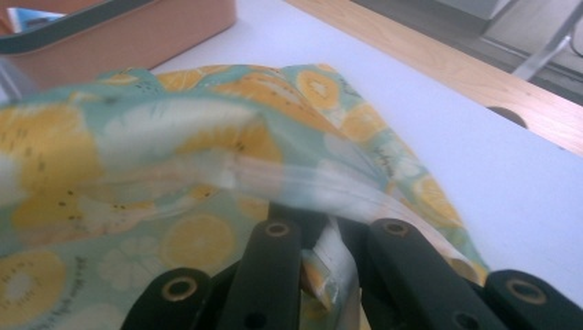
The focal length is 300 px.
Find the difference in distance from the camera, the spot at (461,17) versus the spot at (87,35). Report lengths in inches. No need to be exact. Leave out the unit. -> 46
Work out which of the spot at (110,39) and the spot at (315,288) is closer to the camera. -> spot at (315,288)
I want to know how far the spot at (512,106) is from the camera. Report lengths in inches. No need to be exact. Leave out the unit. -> 13
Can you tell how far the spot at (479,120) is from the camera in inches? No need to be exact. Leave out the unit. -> 12
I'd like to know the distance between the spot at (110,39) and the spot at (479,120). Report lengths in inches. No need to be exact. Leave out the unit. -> 15
